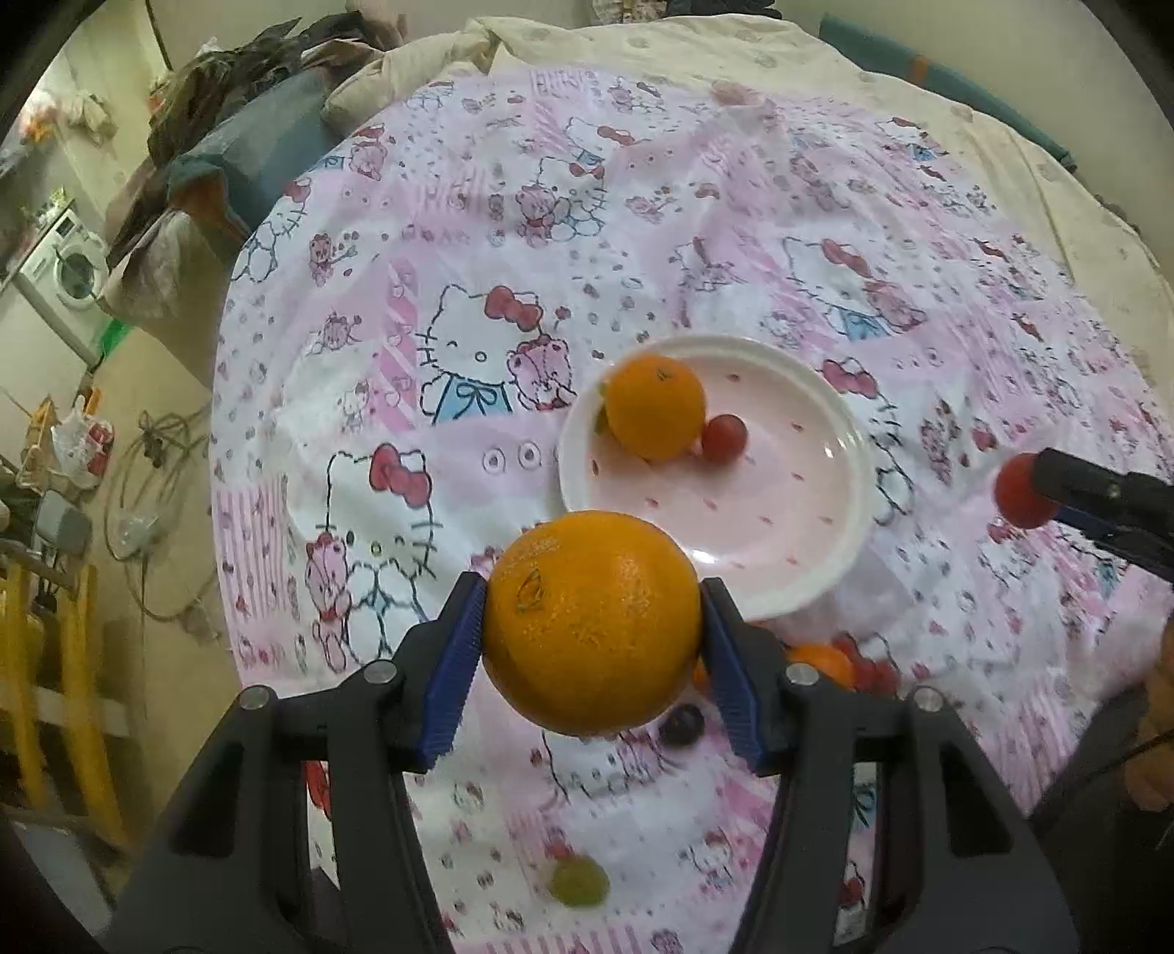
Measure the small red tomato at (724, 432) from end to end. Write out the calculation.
True size: about 3.2 cm
Opposite edges: (724, 414), (724, 465)
Apparent size = 465 - 414 = 51 px
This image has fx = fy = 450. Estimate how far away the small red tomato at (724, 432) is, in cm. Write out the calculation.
Distance from the camera = focal length * true size / apparent size = 450 * 3.2 / 51 = 28.2 cm
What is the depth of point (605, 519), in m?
0.115
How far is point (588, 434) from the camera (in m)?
0.279
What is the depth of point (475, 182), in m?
0.372
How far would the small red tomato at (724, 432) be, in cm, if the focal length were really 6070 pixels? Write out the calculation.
Distance from the camera = focal length * true size / apparent size = 6070 * 3.2 / 51 = 380.9 cm
